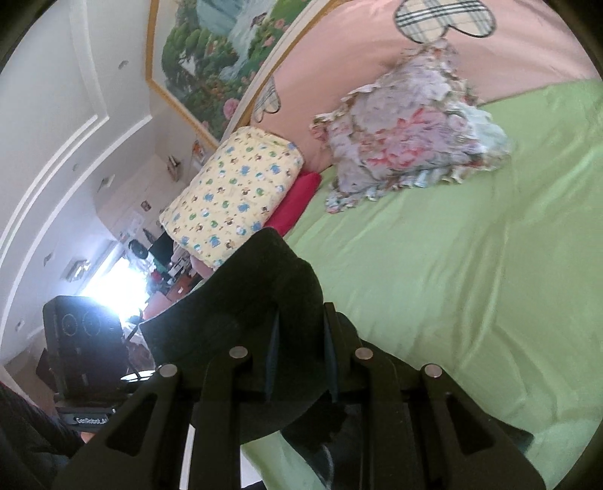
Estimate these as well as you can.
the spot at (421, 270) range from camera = 27.0 centimeters.
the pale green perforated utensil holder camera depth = Not in this picture.
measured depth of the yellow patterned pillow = 70.4 centimeters.
